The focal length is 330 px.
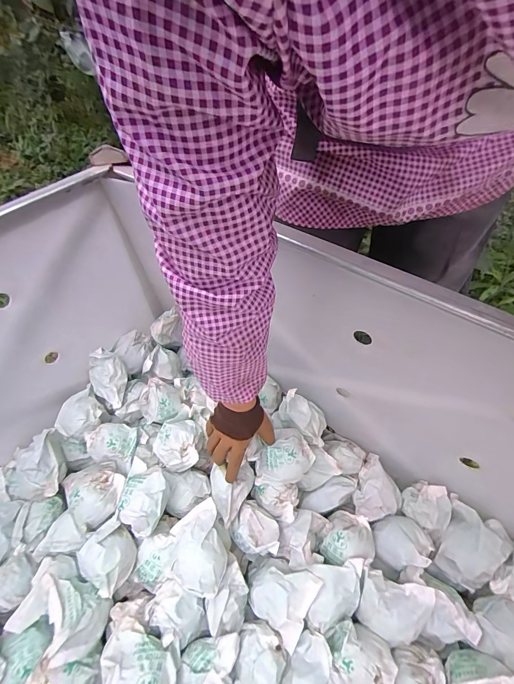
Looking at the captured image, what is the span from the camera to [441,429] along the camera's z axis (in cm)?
52.8

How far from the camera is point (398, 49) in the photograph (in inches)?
6.28

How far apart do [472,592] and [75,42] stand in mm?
1944

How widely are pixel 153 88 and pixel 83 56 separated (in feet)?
5.01

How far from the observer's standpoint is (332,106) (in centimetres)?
18.1

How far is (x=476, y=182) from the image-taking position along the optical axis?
0.45 metres

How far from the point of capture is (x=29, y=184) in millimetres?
1999

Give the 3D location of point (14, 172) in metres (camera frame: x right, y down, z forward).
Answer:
(-1.539, -1.077, 2.064)

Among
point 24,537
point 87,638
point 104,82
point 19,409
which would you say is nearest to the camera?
point 104,82

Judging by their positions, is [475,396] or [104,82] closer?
[104,82]

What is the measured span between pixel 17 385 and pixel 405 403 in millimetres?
730

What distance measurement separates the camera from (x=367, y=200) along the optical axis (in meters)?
0.45

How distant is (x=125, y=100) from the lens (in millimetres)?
183

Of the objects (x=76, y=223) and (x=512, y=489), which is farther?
(x=76, y=223)

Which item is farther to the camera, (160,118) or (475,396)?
(475,396)

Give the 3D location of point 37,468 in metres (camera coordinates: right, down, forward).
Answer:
(-0.428, 0.248, 0.635)

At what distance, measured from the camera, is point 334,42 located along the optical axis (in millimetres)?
147

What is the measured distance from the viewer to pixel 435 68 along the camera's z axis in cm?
16.9

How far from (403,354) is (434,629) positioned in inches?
17.85

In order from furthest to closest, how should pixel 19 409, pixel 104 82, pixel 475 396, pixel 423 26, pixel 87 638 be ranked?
pixel 19 409, pixel 87 638, pixel 475 396, pixel 104 82, pixel 423 26

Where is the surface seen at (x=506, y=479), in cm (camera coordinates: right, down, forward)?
(38.2, 21.1, 49.9)

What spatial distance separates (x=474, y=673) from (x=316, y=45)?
0.76 m

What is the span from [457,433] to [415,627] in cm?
32.0
